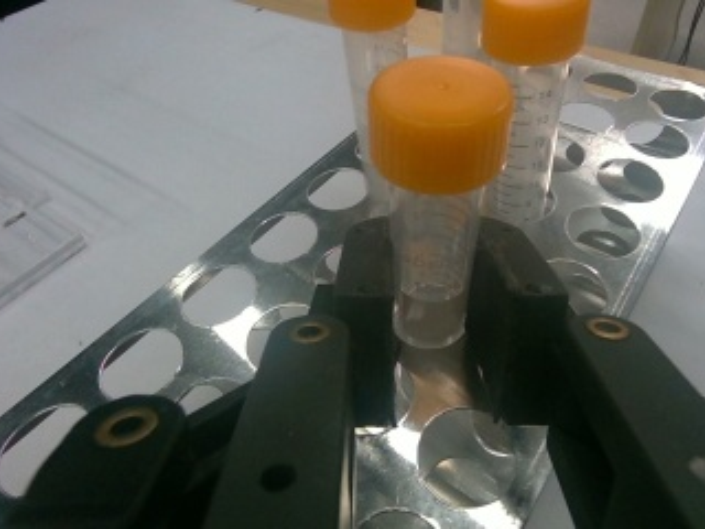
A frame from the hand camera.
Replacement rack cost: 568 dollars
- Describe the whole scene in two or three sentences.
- A shiny metal rack with rows of round holes stands on a white surface, and most of the holes in view are empty. Black gripper jaws reach in from the bottom and hold a clear tube with an orange cap, while other tubes stand behind it. Part of a clear plastic object is visible at the left edge.
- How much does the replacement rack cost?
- The replacement rack costs 568 dollars.
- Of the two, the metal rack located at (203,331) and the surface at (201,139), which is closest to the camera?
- The metal rack located at (203,331).
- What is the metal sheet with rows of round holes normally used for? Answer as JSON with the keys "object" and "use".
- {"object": "metal tube rack", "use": "holding tubes upright"}
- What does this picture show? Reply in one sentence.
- A black gripper is holding a clear plastic tube with an orange cap over a shiny metal rack, with more capped tubes behind it.
